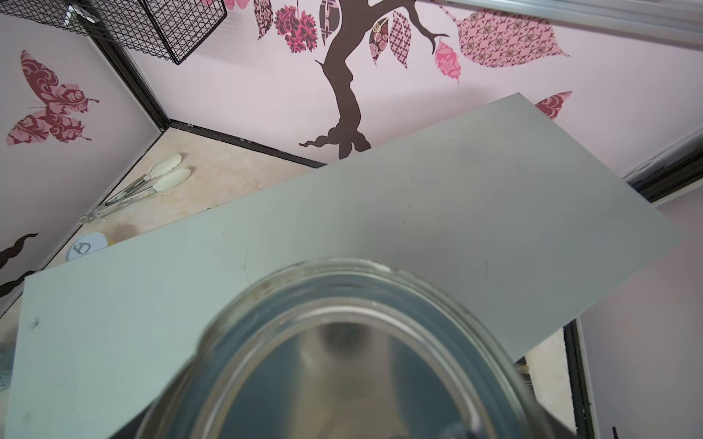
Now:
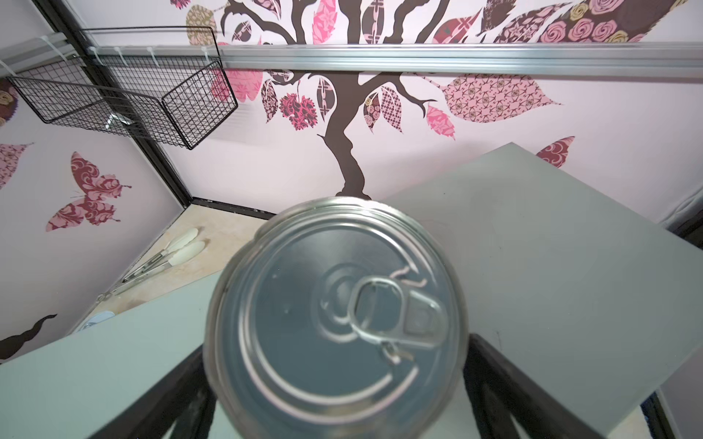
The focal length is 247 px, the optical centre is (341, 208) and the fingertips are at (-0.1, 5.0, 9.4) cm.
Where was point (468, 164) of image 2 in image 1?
[472, 113]
